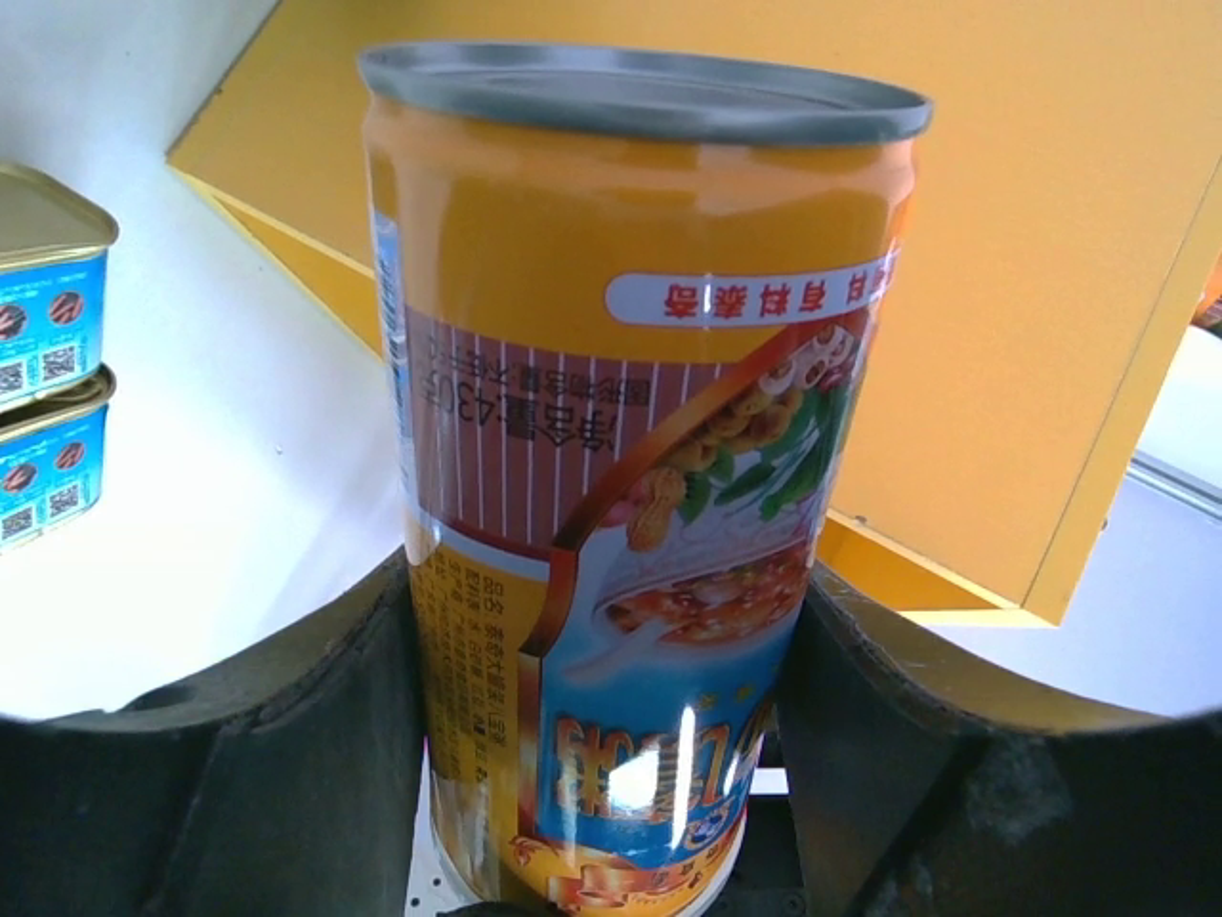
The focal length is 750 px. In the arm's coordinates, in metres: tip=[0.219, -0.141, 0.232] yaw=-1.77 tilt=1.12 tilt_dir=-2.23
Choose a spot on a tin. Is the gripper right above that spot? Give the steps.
Tin: at (58, 237)
Going straight down, the gripper lands: left of the picture
Error right in the picture ≈ 0.009 m
Error up in the picture ≈ -0.027 m
Picture right, in the arm's axes = (cos(yaw), sin(yaw)) = (cos(-1.77), sin(-1.77)) = (-0.198, -0.980)
Picture up, in the arm's axes = (-sin(yaw), cos(yaw)) = (0.980, -0.198)
Move = error right * picture right + error up * picture up = 0.009 * (-0.198, -0.980) + (-0.027) * (0.980, -0.198) = (-0.028, -0.003) m
Goal = tip + move = (0.219, -0.141) + (-0.028, -0.003) = (0.191, -0.144) m
Distance to move = sqrt((-0.028)^2 + (-0.003)^2) = 0.028 m
Lined up (within 0.02 m)? 0.028 >= 0.02, so no
